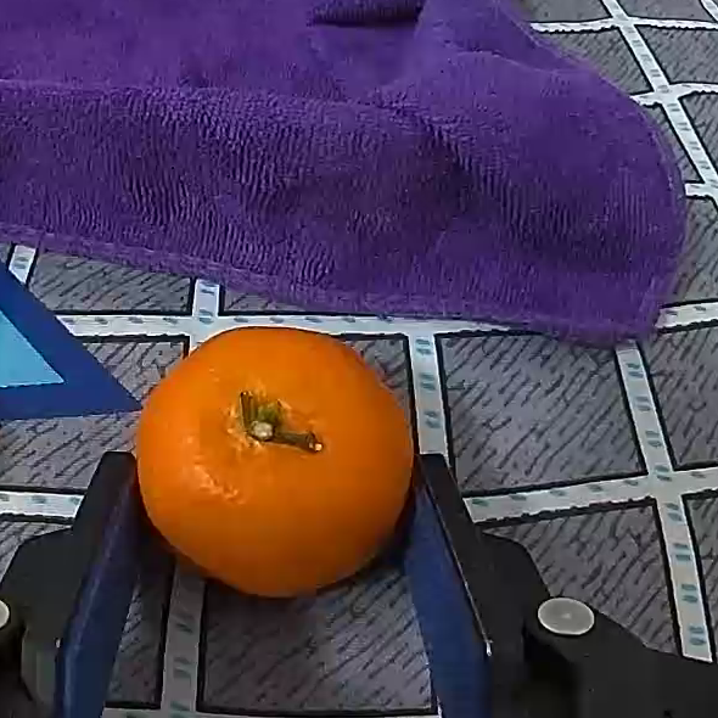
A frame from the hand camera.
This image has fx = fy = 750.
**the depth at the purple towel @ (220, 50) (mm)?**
Roughly 203 millimetres.

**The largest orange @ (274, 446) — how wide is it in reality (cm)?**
Somewhere near 3.9 centimetres.

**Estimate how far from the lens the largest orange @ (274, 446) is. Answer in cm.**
That's 9.8 centimetres.

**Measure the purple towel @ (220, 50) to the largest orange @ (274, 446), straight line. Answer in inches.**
Just about 5.4 inches.

